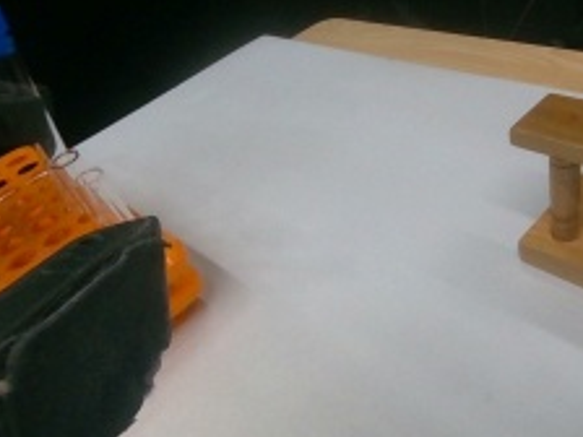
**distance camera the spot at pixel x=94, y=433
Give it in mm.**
Close to 72 mm.

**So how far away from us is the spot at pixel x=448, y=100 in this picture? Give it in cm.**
Close to 43.6 cm.

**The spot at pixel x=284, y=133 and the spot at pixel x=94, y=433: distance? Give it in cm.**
That's roughly 41.5 cm.

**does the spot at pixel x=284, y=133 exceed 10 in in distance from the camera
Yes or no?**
Yes

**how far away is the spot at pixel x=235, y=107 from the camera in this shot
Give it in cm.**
About 54.5 cm from the camera.

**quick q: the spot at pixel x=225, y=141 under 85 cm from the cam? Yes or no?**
Yes

